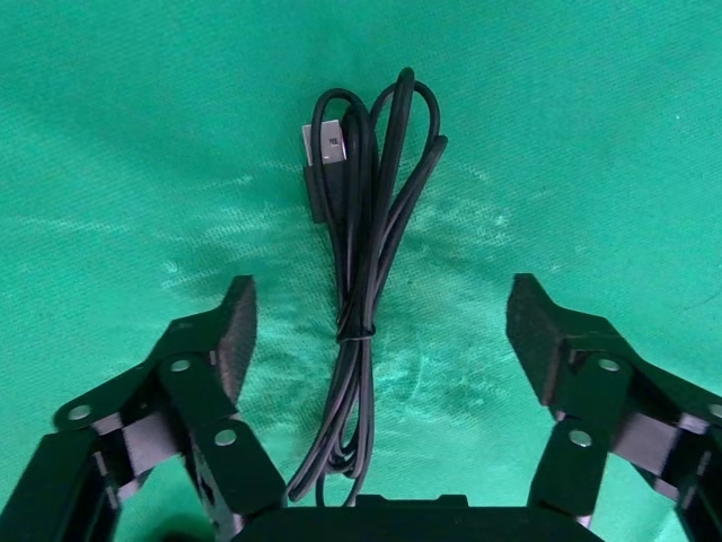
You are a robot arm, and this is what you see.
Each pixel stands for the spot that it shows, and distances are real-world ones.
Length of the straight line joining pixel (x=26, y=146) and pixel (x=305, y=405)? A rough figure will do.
It comes to 5 inches.
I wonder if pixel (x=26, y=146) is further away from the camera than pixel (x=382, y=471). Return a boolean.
false
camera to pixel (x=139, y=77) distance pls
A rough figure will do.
Approximately 5 inches.
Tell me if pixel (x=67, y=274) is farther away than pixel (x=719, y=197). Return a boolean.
false
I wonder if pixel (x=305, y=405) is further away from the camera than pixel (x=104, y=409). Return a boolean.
true
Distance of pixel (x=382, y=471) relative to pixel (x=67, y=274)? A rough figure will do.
I'd say 5 inches.
